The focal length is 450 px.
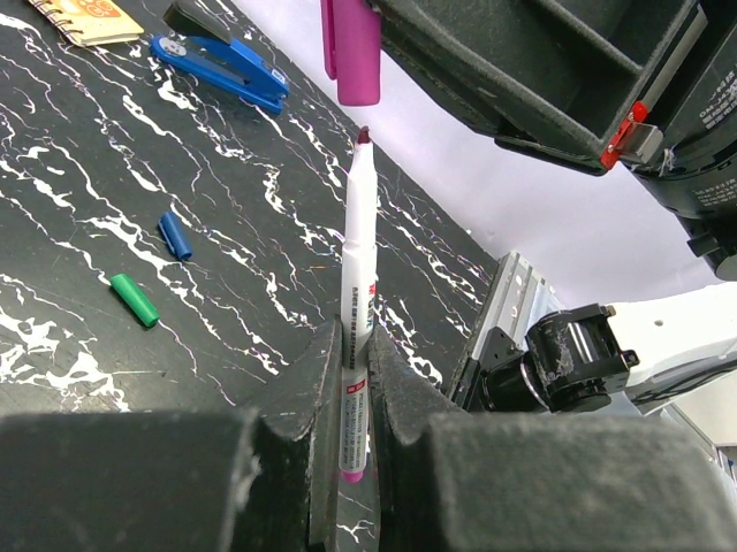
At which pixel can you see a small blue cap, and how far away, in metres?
(175, 235), 0.361 metres

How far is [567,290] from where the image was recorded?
2.319 ft

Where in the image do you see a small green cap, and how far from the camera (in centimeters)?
[135, 299], 31.3 centimeters

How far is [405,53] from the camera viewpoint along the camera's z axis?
0.123 metres

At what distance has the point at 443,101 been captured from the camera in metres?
0.149

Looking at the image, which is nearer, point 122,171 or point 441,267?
point 122,171

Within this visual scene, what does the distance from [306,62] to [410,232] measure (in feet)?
1.015

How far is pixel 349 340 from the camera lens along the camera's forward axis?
13.9 centimetres

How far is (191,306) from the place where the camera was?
0.347 metres

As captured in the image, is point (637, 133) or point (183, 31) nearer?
point (637, 133)

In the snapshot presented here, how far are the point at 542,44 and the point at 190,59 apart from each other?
18.64 inches

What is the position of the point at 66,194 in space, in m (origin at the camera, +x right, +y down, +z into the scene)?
(-0.221, -0.063, 0.335)

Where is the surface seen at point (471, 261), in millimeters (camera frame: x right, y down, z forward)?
(155, -24, 629)

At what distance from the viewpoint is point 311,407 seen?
0.082m

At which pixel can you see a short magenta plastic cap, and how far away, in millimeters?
(351, 52), 107 millimeters

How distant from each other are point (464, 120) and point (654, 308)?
324 millimetres

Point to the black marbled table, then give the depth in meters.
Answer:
(68, 173), 0.346 meters

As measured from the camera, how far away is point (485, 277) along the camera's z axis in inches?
24.67

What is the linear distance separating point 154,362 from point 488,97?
0.277 m

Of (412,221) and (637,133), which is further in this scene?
(412,221)

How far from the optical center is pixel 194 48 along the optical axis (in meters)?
0.502
